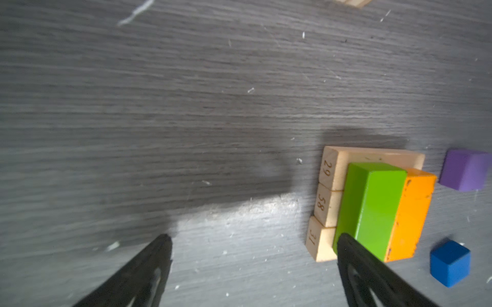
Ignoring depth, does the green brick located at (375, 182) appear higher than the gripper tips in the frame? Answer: Yes.
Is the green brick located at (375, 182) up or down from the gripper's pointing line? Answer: Up.
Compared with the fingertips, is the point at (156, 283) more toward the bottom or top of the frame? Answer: Bottom.
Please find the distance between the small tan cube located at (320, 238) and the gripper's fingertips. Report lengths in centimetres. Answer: 5.3cm.
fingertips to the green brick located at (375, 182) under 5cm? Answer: no
